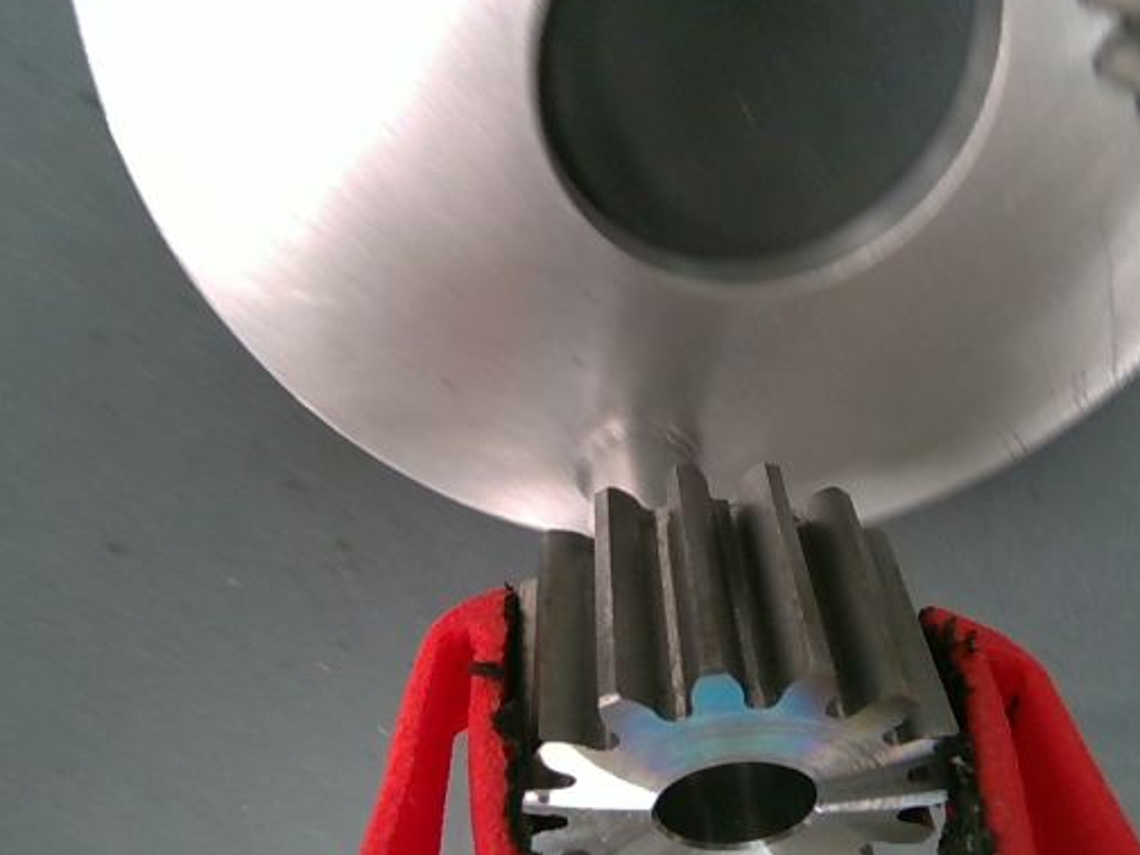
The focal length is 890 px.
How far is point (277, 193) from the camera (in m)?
0.09
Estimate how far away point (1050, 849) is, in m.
0.07
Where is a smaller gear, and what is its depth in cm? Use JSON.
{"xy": [740, 722], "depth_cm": 7.3}
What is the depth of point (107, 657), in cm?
14.7
